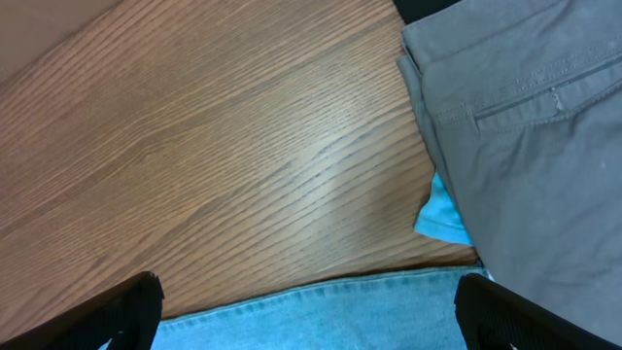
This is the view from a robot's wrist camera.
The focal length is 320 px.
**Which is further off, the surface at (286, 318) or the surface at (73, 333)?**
the surface at (286, 318)

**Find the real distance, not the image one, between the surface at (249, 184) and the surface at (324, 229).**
3.8 inches

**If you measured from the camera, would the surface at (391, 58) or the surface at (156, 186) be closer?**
the surface at (391, 58)

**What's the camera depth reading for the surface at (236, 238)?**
14.1 inches

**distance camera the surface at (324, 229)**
13.3 inches

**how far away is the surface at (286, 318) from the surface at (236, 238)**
4.1 inches

